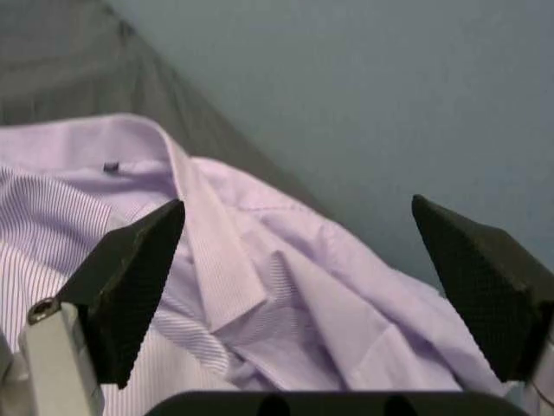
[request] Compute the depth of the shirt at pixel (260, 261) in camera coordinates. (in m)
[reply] The shirt at pixel (260, 261) sits about 0.254 meters away.
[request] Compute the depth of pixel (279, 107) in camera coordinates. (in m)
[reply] Pixel (279, 107) sits about 0.473 meters away.
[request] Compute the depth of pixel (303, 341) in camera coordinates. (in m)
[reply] Pixel (303, 341) sits about 0.247 meters away.
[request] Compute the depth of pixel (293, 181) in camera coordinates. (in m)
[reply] Pixel (293, 181) sits about 0.504 meters away.
